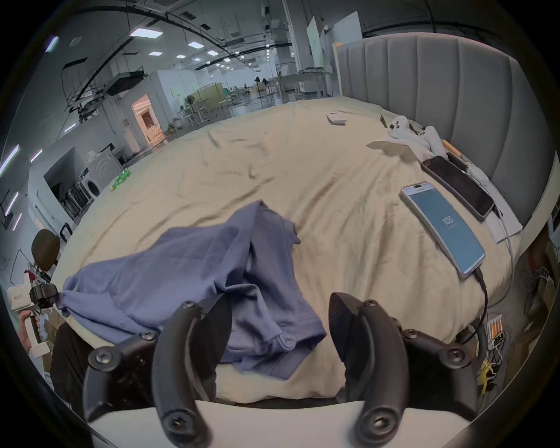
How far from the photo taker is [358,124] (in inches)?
15.62

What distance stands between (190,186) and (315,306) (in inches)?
13.08

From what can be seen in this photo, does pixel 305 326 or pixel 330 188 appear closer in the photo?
pixel 305 326

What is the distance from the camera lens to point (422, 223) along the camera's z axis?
0.16 meters

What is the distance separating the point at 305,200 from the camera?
0.730 ft

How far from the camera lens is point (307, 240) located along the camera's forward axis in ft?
0.59

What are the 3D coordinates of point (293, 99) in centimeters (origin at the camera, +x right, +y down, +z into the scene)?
(28.6, -271.7, 292.9)

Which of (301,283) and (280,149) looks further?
(280,149)

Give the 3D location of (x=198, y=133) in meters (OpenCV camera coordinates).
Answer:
(-0.453, -0.505, 0.759)

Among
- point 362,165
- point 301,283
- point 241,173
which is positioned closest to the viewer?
point 301,283

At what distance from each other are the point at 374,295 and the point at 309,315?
62 mm

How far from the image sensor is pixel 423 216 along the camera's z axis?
16.0 centimetres

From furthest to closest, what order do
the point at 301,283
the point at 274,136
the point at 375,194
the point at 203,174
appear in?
the point at 274,136, the point at 203,174, the point at 375,194, the point at 301,283

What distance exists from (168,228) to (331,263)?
0.26 metres

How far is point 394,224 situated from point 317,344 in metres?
0.15

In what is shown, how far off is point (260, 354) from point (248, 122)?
72.9 centimetres

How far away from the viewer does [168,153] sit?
633mm

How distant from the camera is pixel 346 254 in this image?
15.8 centimetres

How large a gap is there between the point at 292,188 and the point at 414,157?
0.26m

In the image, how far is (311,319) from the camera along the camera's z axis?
4.62 inches

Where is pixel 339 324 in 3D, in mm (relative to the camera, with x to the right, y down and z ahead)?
(36, 61, 85)

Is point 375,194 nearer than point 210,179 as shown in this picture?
Yes

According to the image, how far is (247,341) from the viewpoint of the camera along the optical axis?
10.3 centimetres
